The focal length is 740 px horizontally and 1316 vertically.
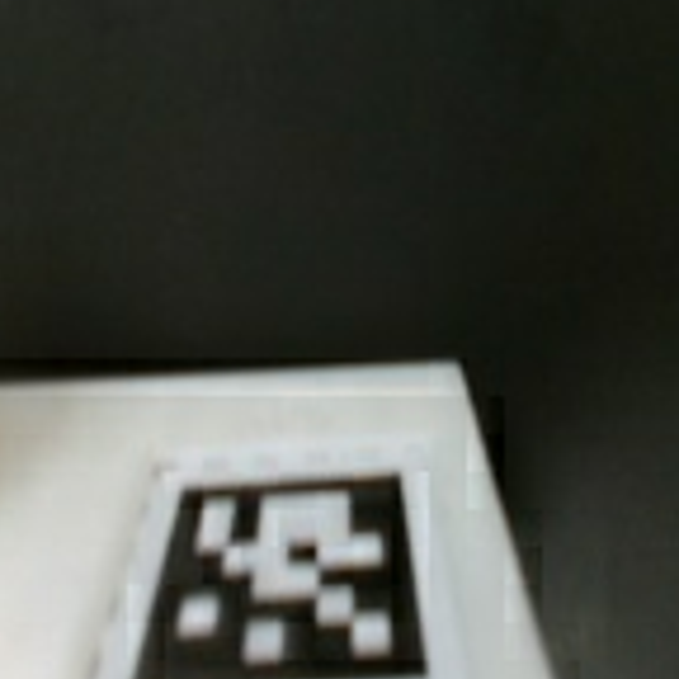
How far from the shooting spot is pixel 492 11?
8.3 cm

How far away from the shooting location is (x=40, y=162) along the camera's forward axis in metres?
0.086

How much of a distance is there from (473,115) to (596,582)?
3.8 centimetres

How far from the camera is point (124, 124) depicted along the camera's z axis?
85 millimetres

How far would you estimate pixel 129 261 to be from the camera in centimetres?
8.8

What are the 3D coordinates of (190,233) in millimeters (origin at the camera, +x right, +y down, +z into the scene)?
(-17, -7, 87)

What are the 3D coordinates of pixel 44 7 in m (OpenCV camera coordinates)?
(-0.032, -0.020, 0.083)

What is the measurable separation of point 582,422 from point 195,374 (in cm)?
4.7

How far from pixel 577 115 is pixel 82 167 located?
0.057 m

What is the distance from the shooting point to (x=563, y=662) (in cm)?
9.7

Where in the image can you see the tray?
[299,587]

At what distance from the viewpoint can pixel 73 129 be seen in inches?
3.35

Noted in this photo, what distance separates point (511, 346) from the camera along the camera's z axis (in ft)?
0.294

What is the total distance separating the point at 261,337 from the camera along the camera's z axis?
3.50 inches
